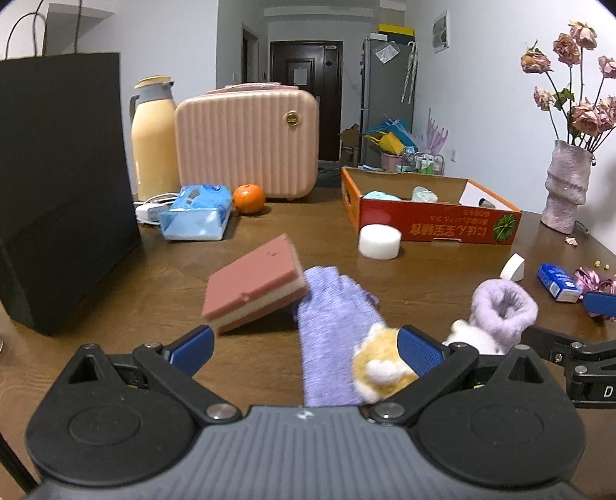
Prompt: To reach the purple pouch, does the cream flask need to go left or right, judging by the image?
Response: Right.

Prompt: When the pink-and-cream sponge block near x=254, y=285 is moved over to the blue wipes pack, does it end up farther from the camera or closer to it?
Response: Farther.

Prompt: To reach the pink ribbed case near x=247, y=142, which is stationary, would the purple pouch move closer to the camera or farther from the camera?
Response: Farther.

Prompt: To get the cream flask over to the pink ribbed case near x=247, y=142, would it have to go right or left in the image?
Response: Right.

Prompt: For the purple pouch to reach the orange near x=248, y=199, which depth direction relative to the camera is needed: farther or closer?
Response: Farther.

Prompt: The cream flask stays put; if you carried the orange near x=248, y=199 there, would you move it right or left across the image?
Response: Left.

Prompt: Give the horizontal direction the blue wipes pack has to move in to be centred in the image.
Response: Right.

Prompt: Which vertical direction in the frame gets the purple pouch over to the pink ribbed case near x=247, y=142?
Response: Up.

